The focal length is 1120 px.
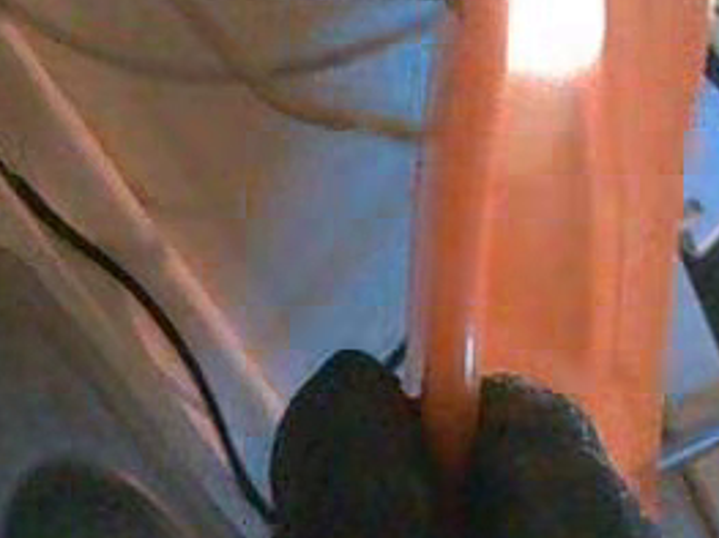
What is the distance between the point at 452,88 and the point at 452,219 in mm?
11

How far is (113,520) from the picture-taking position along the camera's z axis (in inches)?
16.93

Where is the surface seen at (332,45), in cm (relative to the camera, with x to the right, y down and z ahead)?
(-1.1, -9.1, 46.3)

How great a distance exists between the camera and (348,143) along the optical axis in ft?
1.601

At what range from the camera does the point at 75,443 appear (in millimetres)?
391

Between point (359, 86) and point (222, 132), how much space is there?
62 millimetres

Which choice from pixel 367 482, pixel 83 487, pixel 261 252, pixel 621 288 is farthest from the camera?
pixel 261 252

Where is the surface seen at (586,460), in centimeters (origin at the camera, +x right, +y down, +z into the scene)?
(1.7, 1.4, 8.1)

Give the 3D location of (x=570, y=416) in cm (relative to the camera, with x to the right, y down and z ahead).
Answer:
(1.7, 1.2, 8.8)

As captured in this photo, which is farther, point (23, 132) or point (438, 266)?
point (23, 132)

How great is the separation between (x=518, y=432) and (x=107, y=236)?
42.4 centimetres

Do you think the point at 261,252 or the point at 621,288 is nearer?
the point at 621,288

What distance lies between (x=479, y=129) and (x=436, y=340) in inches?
0.69

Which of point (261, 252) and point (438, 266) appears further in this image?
point (261, 252)

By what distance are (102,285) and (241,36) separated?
12.5 cm

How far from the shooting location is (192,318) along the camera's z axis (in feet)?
1.692

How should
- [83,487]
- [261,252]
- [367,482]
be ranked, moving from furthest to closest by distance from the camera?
1. [261,252]
2. [83,487]
3. [367,482]

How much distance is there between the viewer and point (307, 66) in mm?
468

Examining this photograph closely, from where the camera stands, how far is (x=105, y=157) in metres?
0.481

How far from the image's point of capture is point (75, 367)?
0.422 metres

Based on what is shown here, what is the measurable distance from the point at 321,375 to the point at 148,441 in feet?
1.252

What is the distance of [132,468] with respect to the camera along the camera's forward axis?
0.431m

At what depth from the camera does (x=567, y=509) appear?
7.4 centimetres
